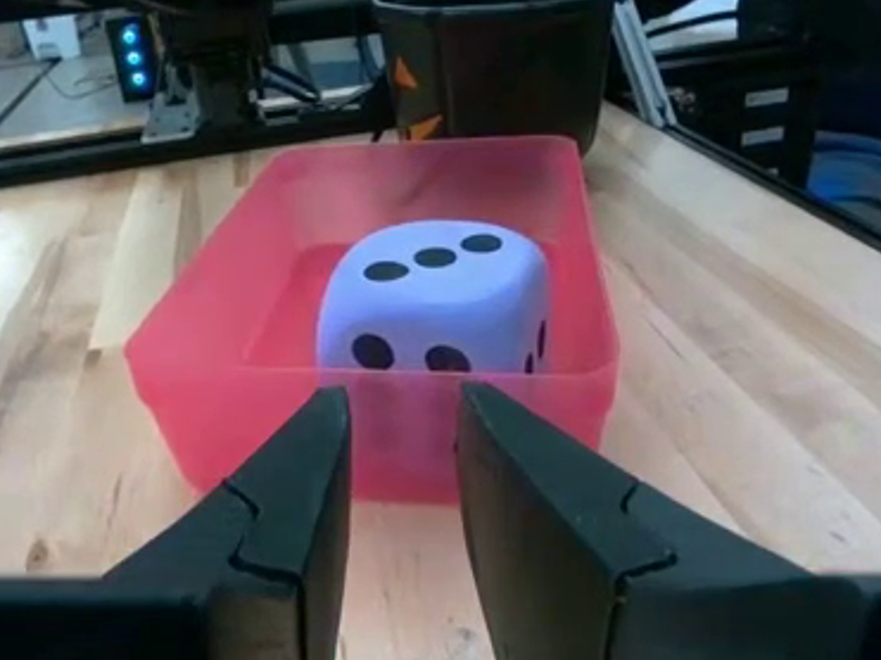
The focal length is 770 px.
[INFO] the black round bowl located at (495, 60) camera range: 50.8cm
[INFO] the lilac die located at (435, 297) camera range: 28.0cm
[INFO] horizontal and vertical gripper correction for the black round bowl located at (495, 60): right: 9.2cm, up: 1.8cm
[INFO] the lilac die located at (435, 297) offset from gripper (L/R): right: 2.5cm
